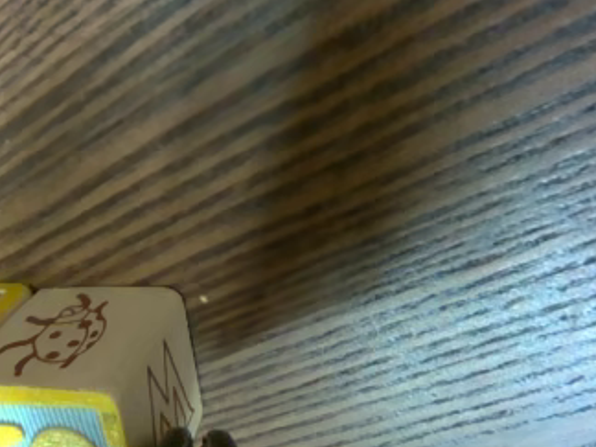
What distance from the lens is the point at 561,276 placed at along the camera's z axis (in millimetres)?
97

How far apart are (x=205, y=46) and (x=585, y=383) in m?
0.080

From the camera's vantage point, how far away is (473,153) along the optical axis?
0.091 metres

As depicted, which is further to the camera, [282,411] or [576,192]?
[282,411]

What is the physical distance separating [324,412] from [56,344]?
5.1cm

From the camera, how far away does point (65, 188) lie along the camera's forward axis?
0.100 metres

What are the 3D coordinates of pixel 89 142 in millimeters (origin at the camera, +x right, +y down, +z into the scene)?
(-35, -14, 96)

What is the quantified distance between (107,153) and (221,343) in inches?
1.57

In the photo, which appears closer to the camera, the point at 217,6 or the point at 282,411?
the point at 217,6

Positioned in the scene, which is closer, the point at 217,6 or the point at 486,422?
the point at 217,6

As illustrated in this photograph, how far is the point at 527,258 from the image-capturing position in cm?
9.6

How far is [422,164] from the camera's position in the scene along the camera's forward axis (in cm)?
9.2

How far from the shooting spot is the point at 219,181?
0.096m

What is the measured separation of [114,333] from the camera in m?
0.091

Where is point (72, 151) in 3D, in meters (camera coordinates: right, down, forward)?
(-0.038, -0.012, 0.097)

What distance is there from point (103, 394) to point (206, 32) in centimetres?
5.4

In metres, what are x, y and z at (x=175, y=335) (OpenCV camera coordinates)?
(-0.021, 0.019, 0.101)

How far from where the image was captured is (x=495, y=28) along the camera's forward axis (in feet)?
0.276

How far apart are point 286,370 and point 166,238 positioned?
0.033 metres

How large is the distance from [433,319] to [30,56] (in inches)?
3.07

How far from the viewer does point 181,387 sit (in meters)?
0.102
